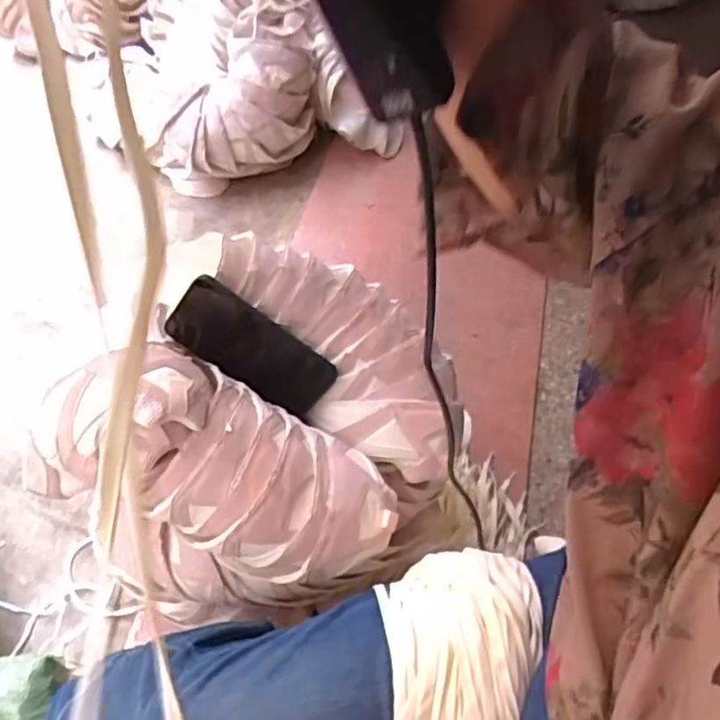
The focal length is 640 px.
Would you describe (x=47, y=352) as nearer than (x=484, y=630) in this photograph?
No

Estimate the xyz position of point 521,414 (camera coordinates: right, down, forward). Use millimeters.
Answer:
(273, 92, 1092)

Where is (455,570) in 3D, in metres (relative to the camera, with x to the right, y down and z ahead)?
(0.070, 0.155, 0.474)

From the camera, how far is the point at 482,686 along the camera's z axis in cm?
40.8

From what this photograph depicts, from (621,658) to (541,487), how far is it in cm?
74.5

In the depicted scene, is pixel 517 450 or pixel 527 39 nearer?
pixel 527 39

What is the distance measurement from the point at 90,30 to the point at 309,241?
32.00 inches

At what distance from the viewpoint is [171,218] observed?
55.38 inches

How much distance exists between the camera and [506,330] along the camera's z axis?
1.149 metres

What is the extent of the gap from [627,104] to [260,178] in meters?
1.250

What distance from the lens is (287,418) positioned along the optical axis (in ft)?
2.086

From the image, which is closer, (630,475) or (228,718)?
(630,475)

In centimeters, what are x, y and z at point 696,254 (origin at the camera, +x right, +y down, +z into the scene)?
(13.4, -4.2, 25.6)

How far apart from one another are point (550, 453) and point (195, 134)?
3.023ft

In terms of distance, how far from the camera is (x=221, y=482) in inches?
22.15

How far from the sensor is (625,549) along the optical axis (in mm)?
307

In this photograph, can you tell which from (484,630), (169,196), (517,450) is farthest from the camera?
(169,196)

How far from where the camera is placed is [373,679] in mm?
430

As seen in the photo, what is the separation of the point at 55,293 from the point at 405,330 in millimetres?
841

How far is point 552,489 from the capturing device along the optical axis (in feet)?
3.352

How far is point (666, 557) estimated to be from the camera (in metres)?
0.279

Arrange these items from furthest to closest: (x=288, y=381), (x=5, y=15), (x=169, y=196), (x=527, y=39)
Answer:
(x=5, y=15) → (x=169, y=196) → (x=288, y=381) → (x=527, y=39)
